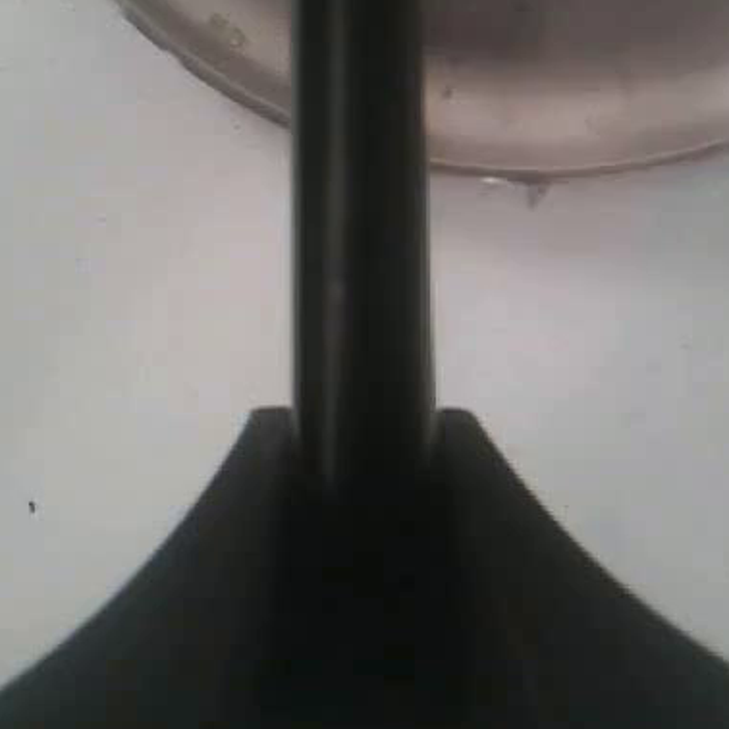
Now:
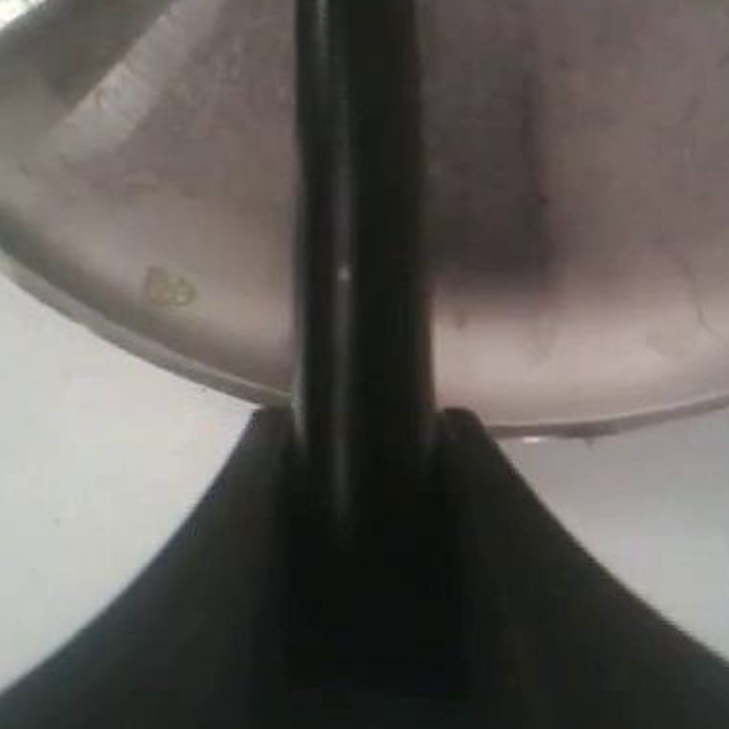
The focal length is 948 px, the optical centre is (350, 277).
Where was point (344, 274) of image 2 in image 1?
moved
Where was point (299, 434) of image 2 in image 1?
on the gripper
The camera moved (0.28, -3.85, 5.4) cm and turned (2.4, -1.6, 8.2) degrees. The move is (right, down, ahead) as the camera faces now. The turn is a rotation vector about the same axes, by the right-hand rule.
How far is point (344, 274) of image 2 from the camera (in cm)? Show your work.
Same point in image 1: it moved, so can't triangulate
Estimated depth ≈ 10.7 cm
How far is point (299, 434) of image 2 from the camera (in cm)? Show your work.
Same point in image 1: it moves with the camera, so can't triangulate
Estimated depth ≈ 10.8 cm
